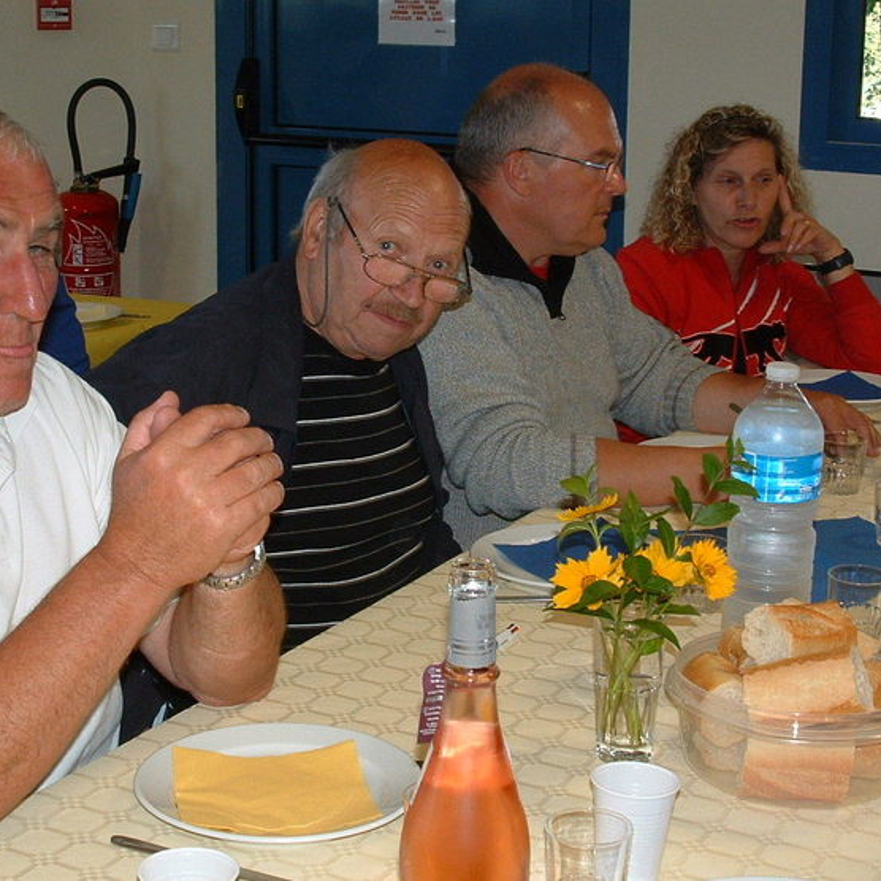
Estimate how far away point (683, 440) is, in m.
2.662
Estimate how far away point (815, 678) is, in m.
1.362
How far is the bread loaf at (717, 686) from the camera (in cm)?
139.7
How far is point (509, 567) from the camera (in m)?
2.070
